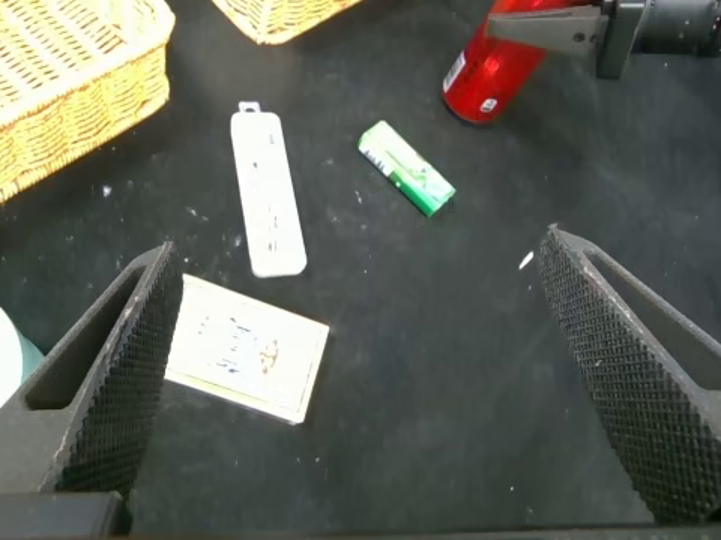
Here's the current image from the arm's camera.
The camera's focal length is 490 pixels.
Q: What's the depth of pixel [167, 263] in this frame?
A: roughly 0.106 metres
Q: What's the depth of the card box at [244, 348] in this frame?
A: roughly 0.282 metres
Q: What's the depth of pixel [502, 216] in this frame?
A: roughly 0.417 metres
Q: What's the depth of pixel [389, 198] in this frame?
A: roughly 0.382 metres
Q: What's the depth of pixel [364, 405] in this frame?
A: roughly 0.313 metres
